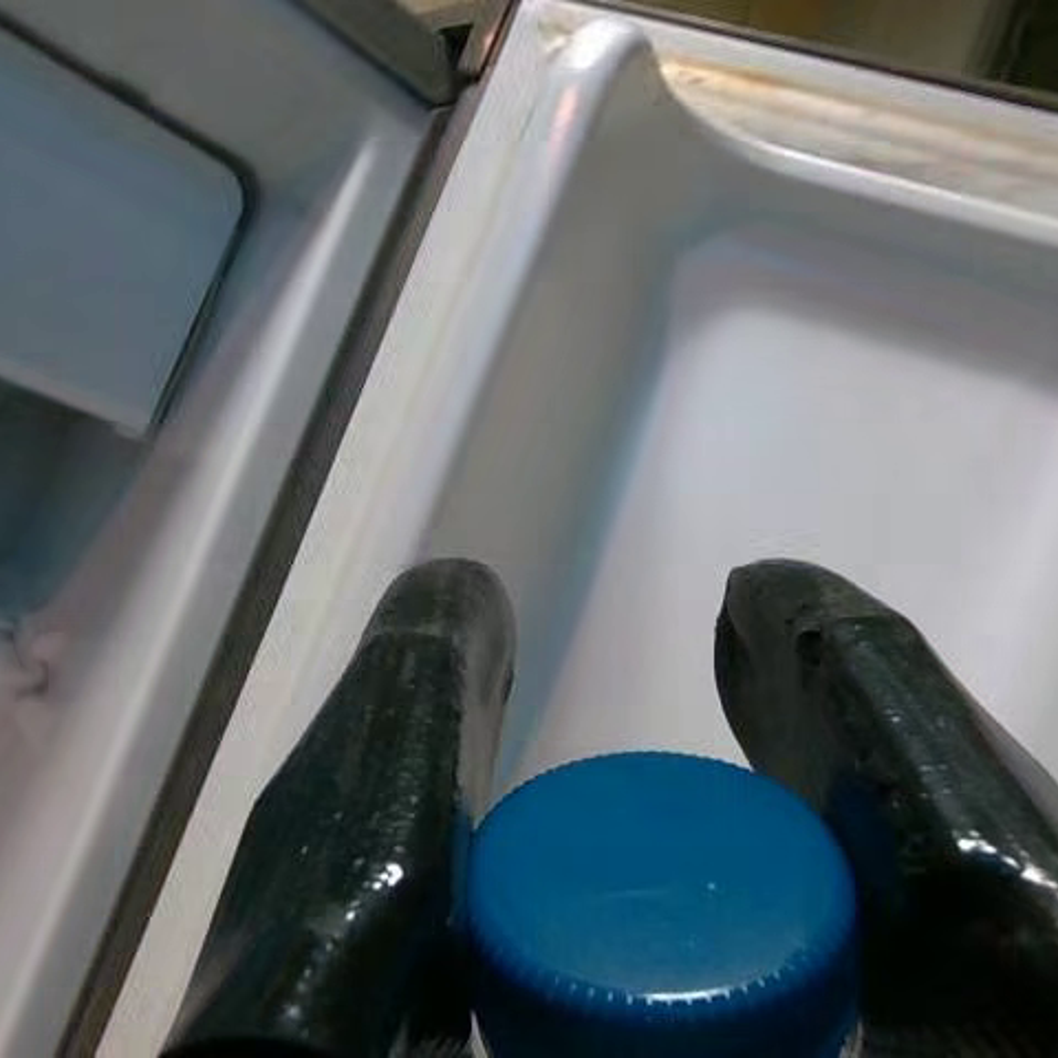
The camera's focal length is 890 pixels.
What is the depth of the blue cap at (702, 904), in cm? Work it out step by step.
True span ~ 2.6 cm
Edges: (468, 904), (856, 904)
Span in pixels = 856 - 468 = 388 px
Distance from the camera = focal length * true span / span in pixels = 890 * 2.6 / 388 = 6.0 cm
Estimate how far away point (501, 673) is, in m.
0.083
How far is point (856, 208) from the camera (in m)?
0.203
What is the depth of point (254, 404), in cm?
27.3
